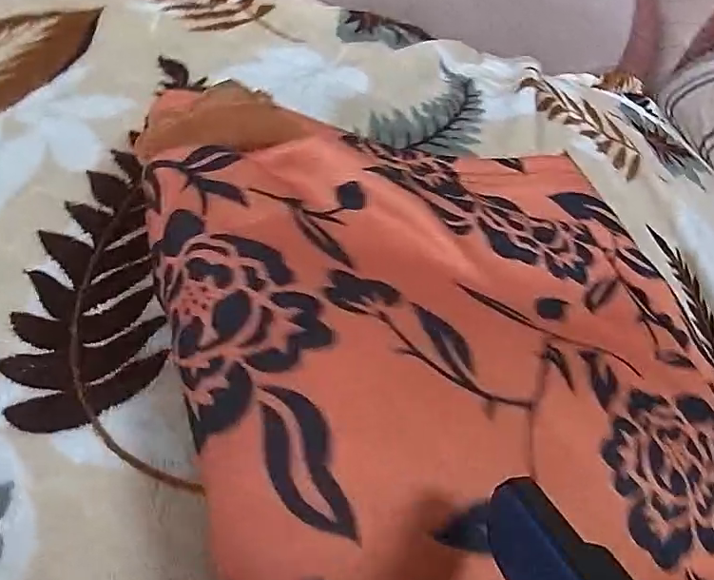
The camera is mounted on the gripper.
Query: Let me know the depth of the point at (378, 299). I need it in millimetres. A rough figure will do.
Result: Maybe 164 mm.
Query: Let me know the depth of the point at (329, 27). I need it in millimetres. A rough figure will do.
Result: Maybe 410 mm.
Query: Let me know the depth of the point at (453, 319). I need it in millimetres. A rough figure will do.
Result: Maybe 170 mm.
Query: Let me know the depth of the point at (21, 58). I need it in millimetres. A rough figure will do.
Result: Maybe 262 mm.
